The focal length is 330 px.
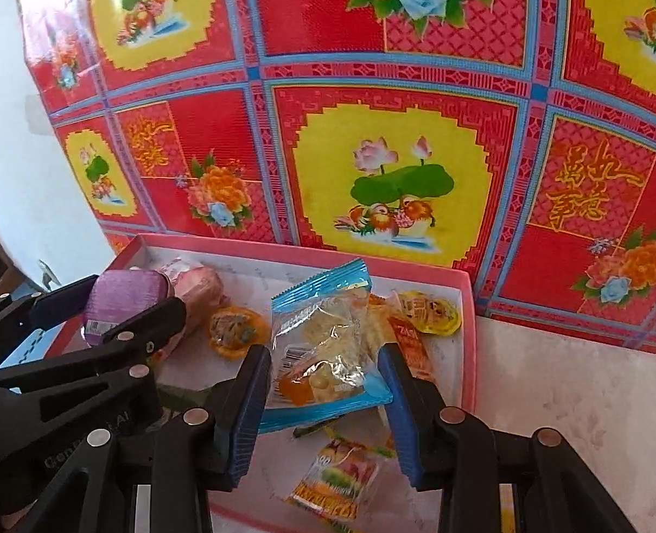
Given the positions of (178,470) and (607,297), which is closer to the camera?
(178,470)

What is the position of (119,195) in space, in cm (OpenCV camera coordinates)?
(-21.1, -7.2, 28.4)

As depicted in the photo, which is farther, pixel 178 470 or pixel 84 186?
pixel 84 186

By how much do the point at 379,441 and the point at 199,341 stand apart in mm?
141

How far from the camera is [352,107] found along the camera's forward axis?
0.157 metres

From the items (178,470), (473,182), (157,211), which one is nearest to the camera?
(178,470)

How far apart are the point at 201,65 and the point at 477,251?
0.666 ft

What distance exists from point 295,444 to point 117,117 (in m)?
0.271

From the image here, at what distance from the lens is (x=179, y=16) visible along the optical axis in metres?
0.140

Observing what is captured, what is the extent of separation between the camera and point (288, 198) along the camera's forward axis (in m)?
0.217

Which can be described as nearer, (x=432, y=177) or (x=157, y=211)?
(x=432, y=177)

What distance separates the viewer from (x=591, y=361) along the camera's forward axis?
175mm

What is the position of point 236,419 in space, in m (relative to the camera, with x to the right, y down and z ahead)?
(-0.023, 0.039, 0.075)

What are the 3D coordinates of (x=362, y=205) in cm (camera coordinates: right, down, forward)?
(2.1, -3.7, 20.0)

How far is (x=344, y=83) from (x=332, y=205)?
79 mm

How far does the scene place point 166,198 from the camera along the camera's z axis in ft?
0.859

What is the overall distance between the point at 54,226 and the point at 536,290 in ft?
2.294

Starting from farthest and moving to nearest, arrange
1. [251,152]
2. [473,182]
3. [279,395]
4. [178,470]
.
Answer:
[251,152] > [473,182] > [279,395] > [178,470]

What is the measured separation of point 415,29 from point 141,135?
0.209 m

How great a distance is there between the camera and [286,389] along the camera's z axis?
111mm

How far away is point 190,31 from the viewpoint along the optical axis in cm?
14.7

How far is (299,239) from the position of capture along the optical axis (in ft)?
0.786

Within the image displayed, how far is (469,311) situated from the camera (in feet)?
0.614
